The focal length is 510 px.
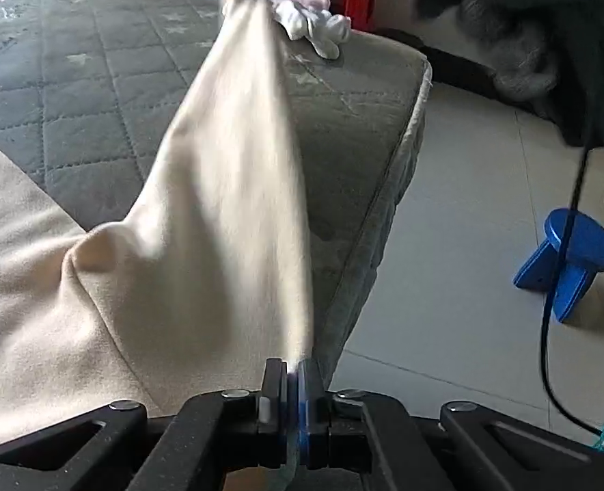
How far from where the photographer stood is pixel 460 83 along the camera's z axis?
2.110m

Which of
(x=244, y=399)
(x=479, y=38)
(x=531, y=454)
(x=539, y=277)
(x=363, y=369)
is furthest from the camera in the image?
(x=539, y=277)

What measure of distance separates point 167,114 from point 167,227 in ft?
0.504

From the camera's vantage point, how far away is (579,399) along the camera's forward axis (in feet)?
3.345

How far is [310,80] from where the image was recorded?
15.38 inches

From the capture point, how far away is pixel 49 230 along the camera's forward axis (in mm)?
218

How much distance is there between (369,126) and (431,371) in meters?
0.794

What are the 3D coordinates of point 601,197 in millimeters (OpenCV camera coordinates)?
(1139, -183, 1688)

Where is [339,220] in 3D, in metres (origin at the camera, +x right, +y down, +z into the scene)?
(0.020, -0.013, 0.269)

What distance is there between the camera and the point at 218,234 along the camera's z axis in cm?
19.7

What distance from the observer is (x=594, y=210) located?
5.278 ft

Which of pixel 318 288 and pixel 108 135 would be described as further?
pixel 108 135

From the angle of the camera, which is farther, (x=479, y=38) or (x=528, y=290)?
(x=528, y=290)

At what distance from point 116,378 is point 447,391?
0.941 meters

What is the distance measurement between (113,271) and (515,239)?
1399 millimetres

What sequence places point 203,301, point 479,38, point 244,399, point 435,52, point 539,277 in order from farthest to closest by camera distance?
point 435,52 → point 539,277 → point 479,38 → point 203,301 → point 244,399

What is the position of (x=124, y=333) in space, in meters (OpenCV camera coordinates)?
(-0.065, 0.032, 0.176)

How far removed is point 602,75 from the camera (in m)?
0.195

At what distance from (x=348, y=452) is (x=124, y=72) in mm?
353

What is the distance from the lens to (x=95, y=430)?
0.085 meters

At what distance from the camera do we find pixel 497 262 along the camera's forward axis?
4.322 feet

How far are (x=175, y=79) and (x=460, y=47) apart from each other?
6.436ft

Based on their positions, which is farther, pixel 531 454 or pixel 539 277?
pixel 539 277
